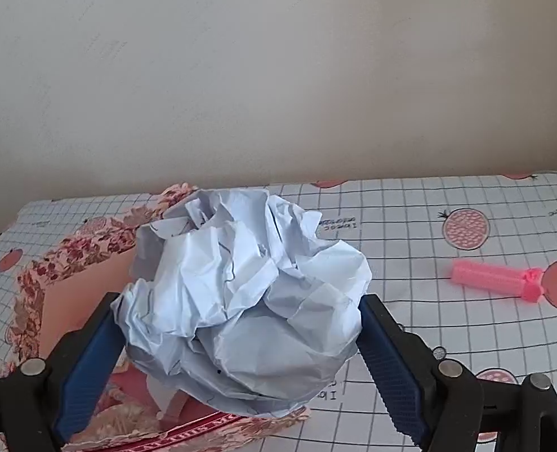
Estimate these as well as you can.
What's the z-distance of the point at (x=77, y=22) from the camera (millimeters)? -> 384 millimeters.
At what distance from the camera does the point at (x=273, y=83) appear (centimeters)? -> 44.2 centimeters.
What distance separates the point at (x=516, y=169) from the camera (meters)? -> 0.461 meters.
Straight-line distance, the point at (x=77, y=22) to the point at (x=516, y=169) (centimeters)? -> 71.8 centimeters.
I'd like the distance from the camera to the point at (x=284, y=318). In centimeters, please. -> 10.4 centimeters.
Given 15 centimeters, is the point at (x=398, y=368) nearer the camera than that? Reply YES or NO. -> YES.
